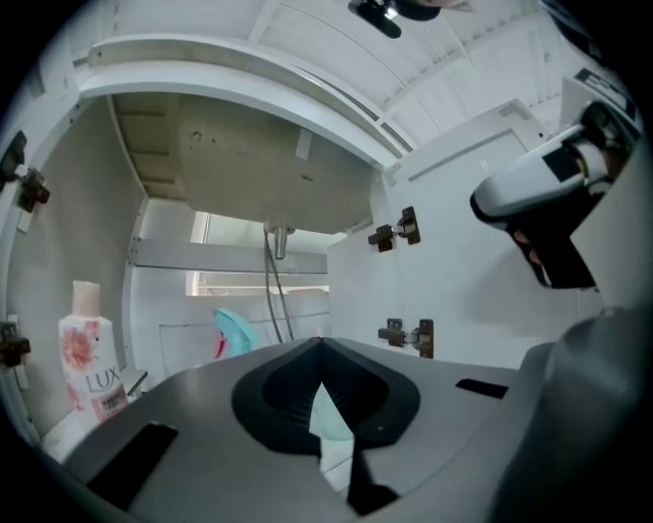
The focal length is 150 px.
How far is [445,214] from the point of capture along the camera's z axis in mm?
186

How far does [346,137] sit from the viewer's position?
0.216 m

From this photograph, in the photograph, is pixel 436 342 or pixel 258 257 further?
pixel 258 257

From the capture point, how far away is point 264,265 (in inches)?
20.31

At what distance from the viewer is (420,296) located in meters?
0.209

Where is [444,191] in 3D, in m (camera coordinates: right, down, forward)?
(0.183, -0.107, 0.187)

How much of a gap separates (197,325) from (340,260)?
0.492m

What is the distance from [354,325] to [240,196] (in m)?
0.401

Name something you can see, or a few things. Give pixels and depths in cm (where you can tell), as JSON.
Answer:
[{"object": "sink basin", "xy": [265, 173], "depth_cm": 26.6}, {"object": "LUX bottle", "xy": [88, 351]}, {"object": "spray bottle", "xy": [236, 332]}]

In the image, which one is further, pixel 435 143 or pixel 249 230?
pixel 249 230

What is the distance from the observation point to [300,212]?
1.367 ft

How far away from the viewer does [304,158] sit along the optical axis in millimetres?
258

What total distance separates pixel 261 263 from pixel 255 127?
406 millimetres

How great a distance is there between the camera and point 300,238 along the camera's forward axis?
2.317 feet

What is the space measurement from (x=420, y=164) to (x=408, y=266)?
0.176 m

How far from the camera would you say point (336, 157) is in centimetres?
25.9

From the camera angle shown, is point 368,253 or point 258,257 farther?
point 258,257

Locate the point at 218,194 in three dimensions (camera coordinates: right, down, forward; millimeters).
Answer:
(-240, -155, 295)
